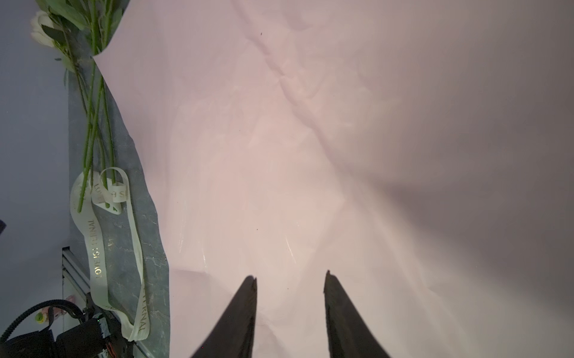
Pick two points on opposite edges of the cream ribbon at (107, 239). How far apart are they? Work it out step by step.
Real span ≈ 29.9 cm
Edges: (94, 171), (126, 338)
Span in pixels = √((126 − 94)² + (338 − 171)²) = 170 px
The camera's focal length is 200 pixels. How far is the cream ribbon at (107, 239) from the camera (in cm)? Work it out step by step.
Distance from the camera = focal length × real span ÷ span in pixels = 200 × 29.9 ÷ 170 = 35.2 cm
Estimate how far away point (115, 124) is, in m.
0.358
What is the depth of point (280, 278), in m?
0.184
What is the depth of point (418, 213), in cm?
12.8
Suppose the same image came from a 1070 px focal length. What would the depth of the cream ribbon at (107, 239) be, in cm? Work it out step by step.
Distance from the camera = focal length × real span ÷ span in pixels = 1070 × 29.9 ÷ 170 = 188.2 cm
